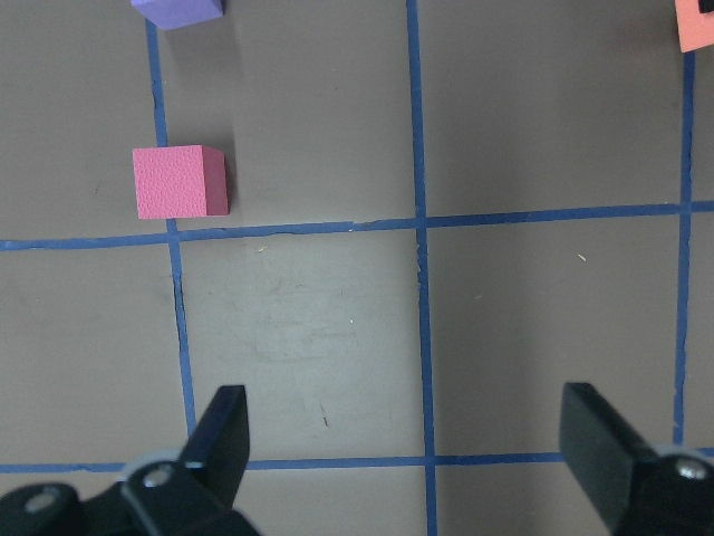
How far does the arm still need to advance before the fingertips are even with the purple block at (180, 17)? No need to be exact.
About 34 cm
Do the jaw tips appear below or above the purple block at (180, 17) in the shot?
Below
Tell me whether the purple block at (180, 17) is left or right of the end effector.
Left
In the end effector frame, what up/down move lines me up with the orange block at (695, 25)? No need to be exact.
Up: 17 cm
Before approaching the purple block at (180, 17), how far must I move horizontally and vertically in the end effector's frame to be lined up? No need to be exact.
Left: 18 cm / up: 19 cm
